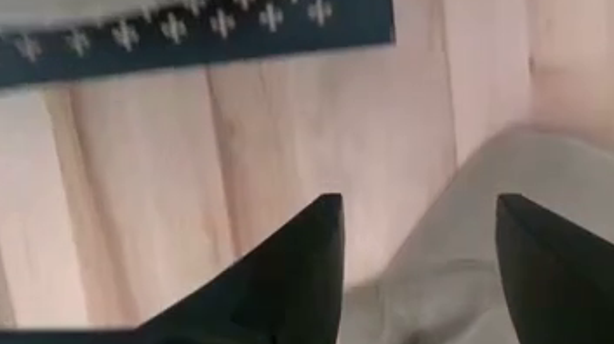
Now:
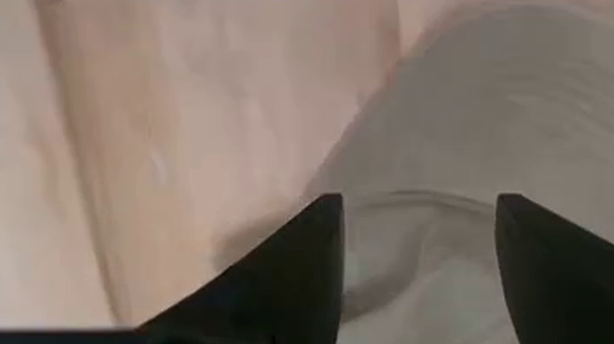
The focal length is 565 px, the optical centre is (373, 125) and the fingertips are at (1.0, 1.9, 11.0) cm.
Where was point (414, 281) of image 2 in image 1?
[473, 322]
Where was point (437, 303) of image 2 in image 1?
[491, 338]
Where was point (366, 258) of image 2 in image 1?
[437, 308]
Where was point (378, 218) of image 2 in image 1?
[444, 279]
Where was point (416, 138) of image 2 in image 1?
[469, 223]
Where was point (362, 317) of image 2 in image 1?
out of view
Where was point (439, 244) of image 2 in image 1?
[487, 298]
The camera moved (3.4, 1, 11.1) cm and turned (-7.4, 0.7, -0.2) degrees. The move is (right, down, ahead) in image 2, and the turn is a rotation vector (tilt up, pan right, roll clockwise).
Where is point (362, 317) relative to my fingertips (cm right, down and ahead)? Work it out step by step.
Match in image 1: out of view, so can't triangulate
Estimated depth ≈ 22.0 cm
Right of the camera = (x - centre x) · depth / focal length = (362 - 373) · 22.0 / 565 = -0.4 cm
Down from the camera = (y - centre y) · depth / focal length = (317 - 125) · 22.0 / 565 = 7.5 cm
Offset = (right, down, depth) - fingertips = (-0.4, 7.5, 22.0) - (1.0, 1.9, 11.0) = (-1.4, 5.6, 11.0) cm
Between the fingers? no
